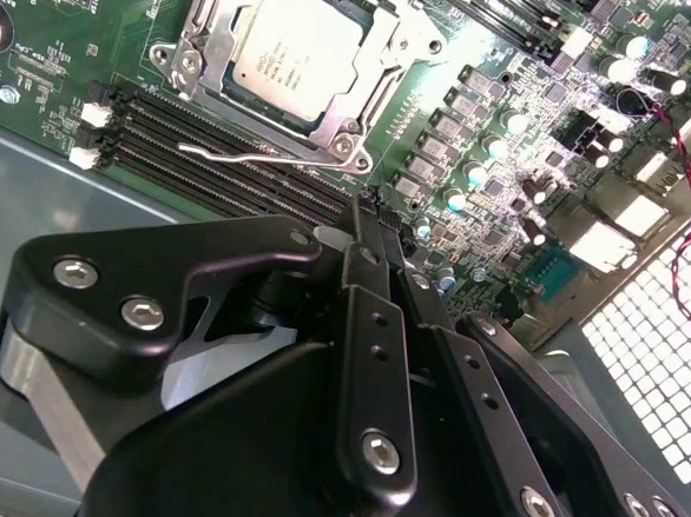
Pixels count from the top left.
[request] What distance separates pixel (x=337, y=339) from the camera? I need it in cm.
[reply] 8.7
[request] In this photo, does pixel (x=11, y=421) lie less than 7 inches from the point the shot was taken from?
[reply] yep
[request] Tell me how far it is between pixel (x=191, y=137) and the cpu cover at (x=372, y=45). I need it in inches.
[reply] 3.4
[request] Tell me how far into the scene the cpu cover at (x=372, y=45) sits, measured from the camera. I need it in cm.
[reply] 17.6
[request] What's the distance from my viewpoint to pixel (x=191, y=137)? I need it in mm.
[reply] 200
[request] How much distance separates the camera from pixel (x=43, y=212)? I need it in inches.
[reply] 7.2
